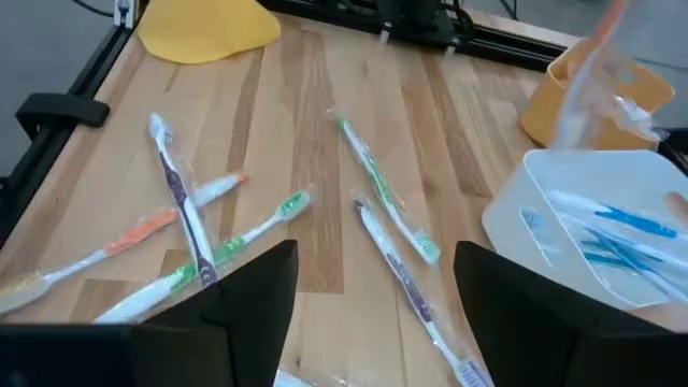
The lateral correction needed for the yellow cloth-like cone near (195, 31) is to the left.
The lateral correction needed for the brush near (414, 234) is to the right.
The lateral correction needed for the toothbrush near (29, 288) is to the left.
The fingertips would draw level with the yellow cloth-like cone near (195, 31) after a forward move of 0.324 m.
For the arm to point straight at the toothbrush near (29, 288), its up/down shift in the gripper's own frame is 0.073 m down.
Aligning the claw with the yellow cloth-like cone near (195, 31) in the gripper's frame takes 0.175 m to the left and 0.090 m up.
